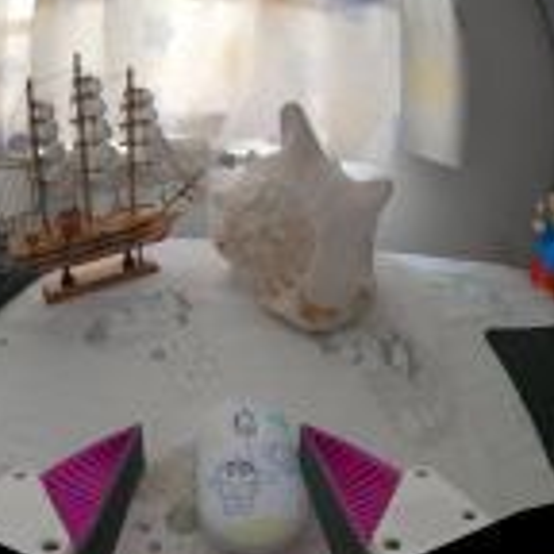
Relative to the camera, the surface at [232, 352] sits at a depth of twenty-seven centimetres.
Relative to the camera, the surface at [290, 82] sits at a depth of forty-eight centimetres.
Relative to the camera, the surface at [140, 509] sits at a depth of fourteen centimetres.
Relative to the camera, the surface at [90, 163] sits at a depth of twenty-six centimetres.
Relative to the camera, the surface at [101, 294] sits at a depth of thirty-two centimetres.
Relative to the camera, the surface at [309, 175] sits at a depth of thirty centimetres.
